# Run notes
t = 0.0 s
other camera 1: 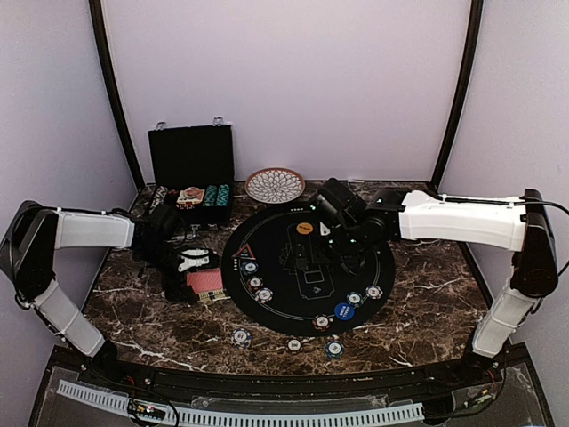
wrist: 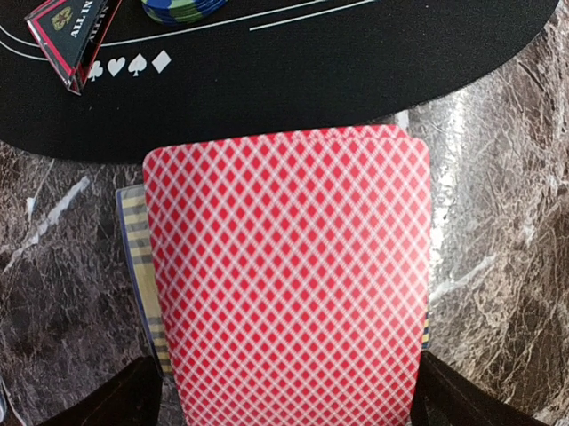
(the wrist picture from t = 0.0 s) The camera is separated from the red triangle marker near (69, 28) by 0.097m.
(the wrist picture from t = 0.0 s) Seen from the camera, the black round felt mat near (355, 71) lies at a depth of 0.095m.
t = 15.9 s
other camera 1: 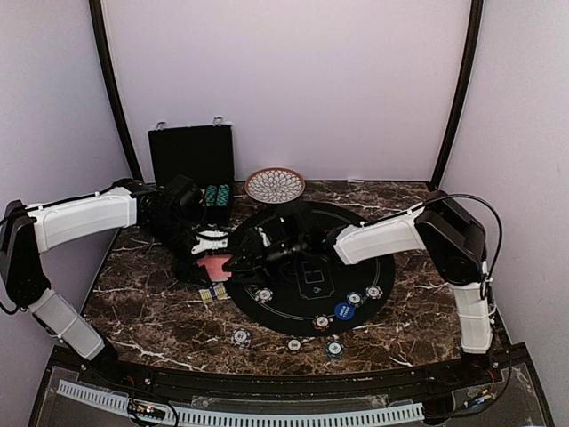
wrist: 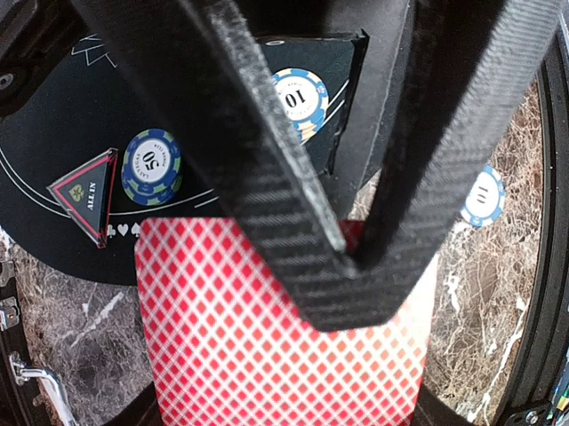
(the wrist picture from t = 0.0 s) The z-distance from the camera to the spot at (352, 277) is 0.066m.
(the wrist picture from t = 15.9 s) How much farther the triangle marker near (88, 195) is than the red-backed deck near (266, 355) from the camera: 0.128m.
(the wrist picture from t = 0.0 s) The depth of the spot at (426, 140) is 0.097m.
